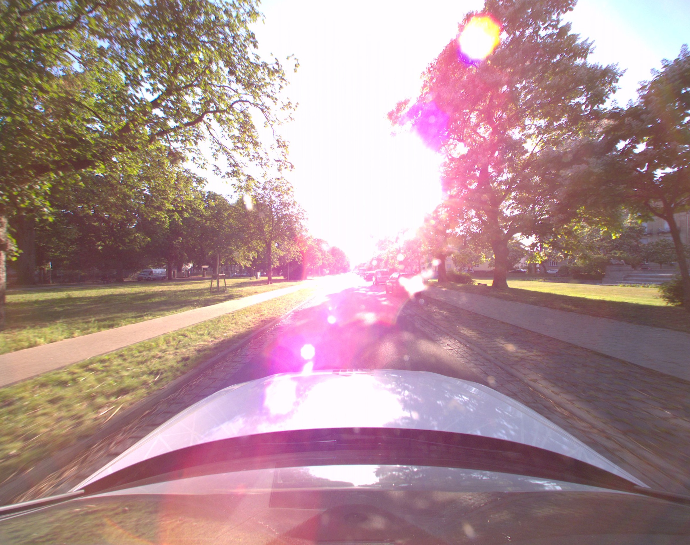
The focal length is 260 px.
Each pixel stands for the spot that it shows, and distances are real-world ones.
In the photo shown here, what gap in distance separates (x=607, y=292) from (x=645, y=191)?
21.4m

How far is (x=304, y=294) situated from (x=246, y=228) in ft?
32.8

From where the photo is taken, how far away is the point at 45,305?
10707mm

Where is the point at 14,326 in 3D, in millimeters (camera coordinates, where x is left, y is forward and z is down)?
(7870, 6066, 1281)

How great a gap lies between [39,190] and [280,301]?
8.61m

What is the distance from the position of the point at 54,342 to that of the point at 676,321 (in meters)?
13.6

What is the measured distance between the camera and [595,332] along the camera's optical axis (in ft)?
19.0

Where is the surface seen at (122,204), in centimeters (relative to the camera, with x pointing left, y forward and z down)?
(881, 1000, -253)

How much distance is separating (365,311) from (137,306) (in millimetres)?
8618

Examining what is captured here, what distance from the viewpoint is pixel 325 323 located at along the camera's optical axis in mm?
7816

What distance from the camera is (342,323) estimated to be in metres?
7.80

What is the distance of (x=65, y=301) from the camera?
39.9ft

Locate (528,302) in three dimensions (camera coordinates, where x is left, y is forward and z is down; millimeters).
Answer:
(-7217, 10407, 1278)

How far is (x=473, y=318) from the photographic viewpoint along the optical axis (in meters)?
8.25

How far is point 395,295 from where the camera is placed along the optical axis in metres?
15.7

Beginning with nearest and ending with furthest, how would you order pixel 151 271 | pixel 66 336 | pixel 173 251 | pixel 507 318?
pixel 66 336
pixel 507 318
pixel 173 251
pixel 151 271

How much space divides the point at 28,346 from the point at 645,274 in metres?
65.1

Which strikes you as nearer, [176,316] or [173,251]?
[176,316]

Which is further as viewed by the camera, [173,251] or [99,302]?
[173,251]

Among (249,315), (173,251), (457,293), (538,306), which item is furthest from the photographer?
(173,251)

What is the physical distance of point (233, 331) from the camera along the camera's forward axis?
6.67 meters

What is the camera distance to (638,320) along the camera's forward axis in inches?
255
